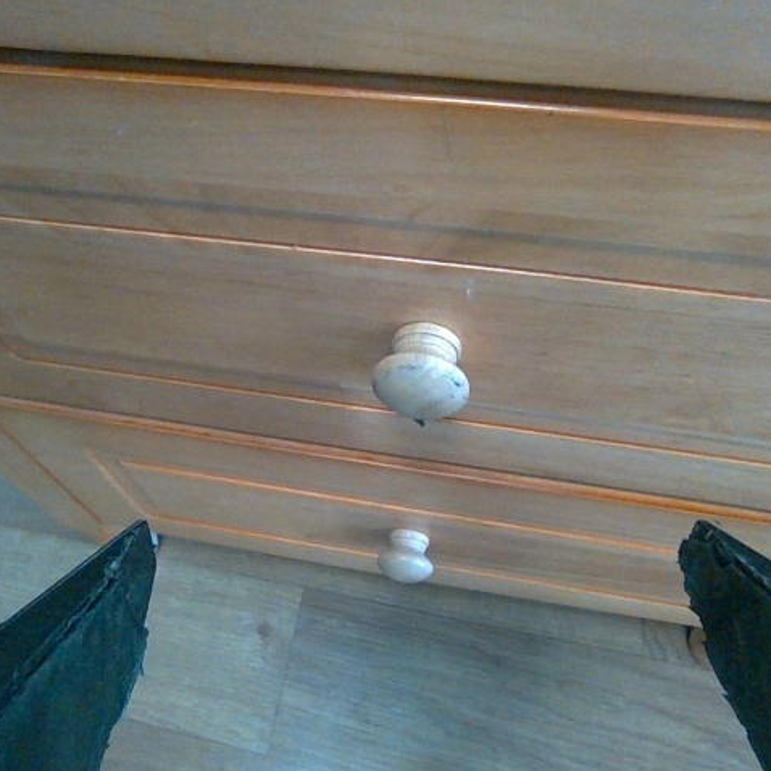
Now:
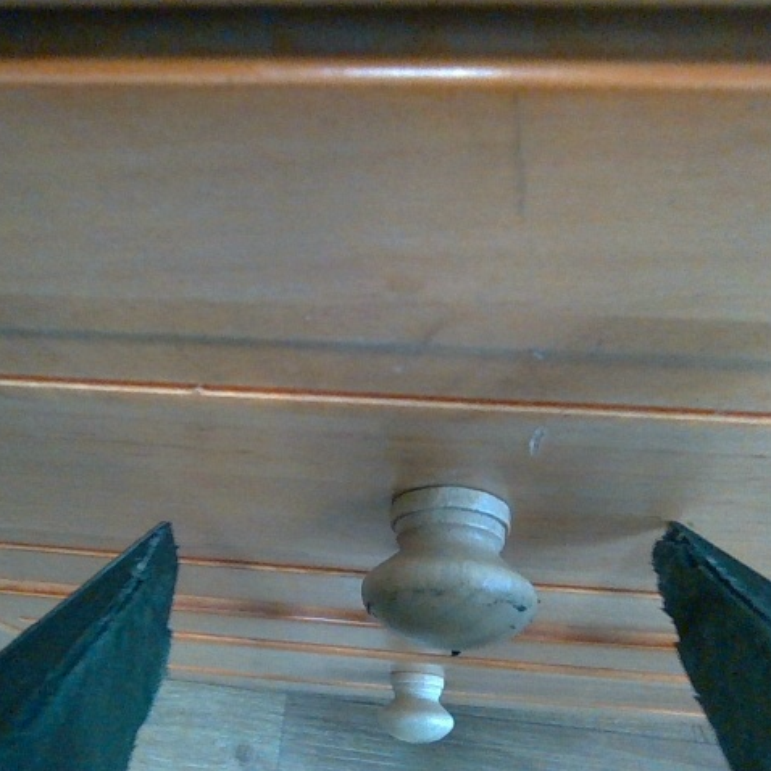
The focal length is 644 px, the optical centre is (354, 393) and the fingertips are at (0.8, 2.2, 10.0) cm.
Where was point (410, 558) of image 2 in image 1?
[398, 353]
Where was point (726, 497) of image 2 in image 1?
[578, 337]
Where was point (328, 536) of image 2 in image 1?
[354, 366]
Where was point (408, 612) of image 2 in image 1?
[395, 380]
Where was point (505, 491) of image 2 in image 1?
[456, 328]
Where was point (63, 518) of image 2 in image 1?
[185, 347]
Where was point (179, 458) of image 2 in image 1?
[275, 296]
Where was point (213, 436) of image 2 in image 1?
[297, 279]
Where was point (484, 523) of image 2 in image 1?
[444, 345]
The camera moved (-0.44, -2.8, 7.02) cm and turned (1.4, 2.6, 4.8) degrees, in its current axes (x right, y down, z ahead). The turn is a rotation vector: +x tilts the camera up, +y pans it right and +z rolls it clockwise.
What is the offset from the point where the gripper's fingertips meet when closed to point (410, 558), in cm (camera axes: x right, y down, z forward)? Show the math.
In image 1: (398, 353)
Lens distortion: small
With the camera's turn undone = (398, 353) rotated by (-1.4, -2.6, -4.8) degrees = (366, 367)
Disparity in y = 367 − 558 = -191 px
Pixels from centre = 367 − 393 = -26 px
Depth = (focal length × move down − pixels from centre × move ahead) ÷ disparity = (644 × (-2.8) − (-26) × 7.02) ÷ (-191) = (-1803.2 − (-182.52)) ÷ (-191) = -1620.68 ÷ (-191) = 8.5 cm
Right of the camera = (x − centre x) × depth ÷ focal length = (410 − 354) × 8.5 ÷ 644 = 0.7 cm
Down from the camera = (y − centre y) × depth ÷ focal length = (558 − 393) × 8.5 ÷ 644 = 2.2 cm
From the fingertips = (right, down, depth) − fingertips = (0.7, 2.2, 8.5) − (0.8, 2.2, 10.0) = (-0.1, 0.0, -1.5) cm
Between the fingers? yes
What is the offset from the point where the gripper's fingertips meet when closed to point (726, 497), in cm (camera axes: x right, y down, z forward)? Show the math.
In image 1: (578, 337)
Lens distortion: small
With the camera's turn undone = (578, 337) rotated by (-1.4, -2.6, -4.8) degrees = (541, 336)
Disparity in x = 541 − 726 = -185 px
Pixels from centre = 541 − 354 = 187 px
Depth = (focal length × move right − pixels from centre × move ahead) ÷ disparity = (644 × (-0.44) − 187 × 7.02) ÷ (-185) = (-283.36 − 1312.74) ÷ (-185) = -1596.1 ÷ (-185) = 8.6 cm
Right of the camera = (x − centre x) × depth ÷ focal length = (726 − 354) × 8.6 ÷ 644 = 5.0 cm
Down from the camera = (y − centre y) × depth ÷ focal length = (497 − 393) × 8.6 ÷ 644 = 1.4 cm
From the fingertips = (right, down, depth) − fingertips = (5.0, 1.4, 8.6) − (0.8, 2.2, 10.0) = (4.2, -0.8, -1.4) cm
Between the fingers? maybe
